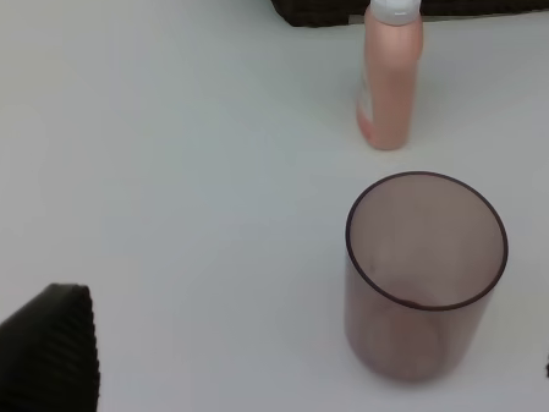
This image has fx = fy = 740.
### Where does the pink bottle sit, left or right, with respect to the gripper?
Right, as far as I can tell.

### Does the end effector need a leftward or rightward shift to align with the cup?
Looks like right.

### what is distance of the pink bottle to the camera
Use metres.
That's 0.407m.

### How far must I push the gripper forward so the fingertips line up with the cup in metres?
Estimated 0.214m.

